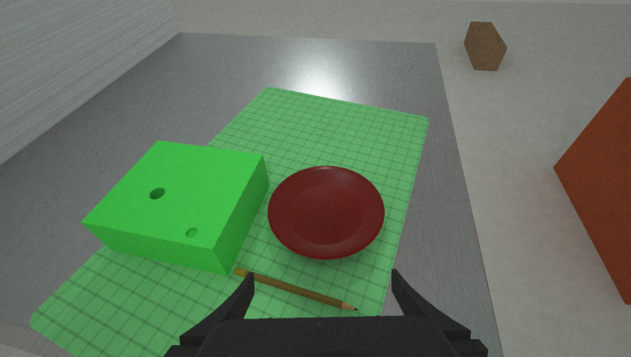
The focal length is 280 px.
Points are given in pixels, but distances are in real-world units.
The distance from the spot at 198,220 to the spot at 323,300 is 16 cm.
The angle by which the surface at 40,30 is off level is 90 degrees.
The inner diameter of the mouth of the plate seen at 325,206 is 15 cm.
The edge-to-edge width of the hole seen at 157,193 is 2 cm.
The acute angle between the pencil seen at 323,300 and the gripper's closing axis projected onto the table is 19 degrees.
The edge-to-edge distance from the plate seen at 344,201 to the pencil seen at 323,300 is 3 cm.
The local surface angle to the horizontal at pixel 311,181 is 23 degrees.
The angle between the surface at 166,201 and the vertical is 90 degrees.
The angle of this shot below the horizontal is 47 degrees.
